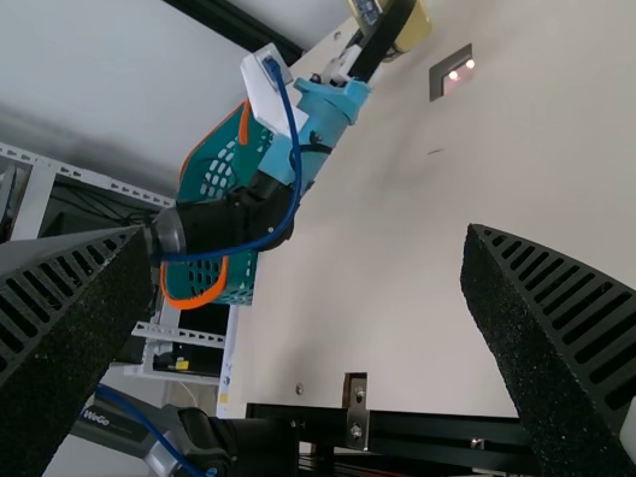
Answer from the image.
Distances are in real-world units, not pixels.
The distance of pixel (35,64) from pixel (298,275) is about 79.7 cm.
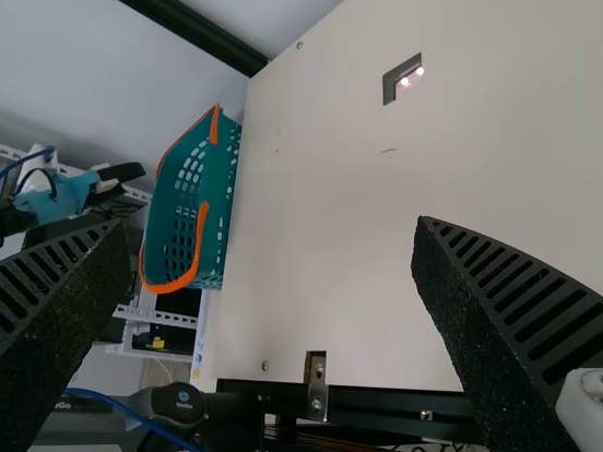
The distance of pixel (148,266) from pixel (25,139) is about 73.1 cm.
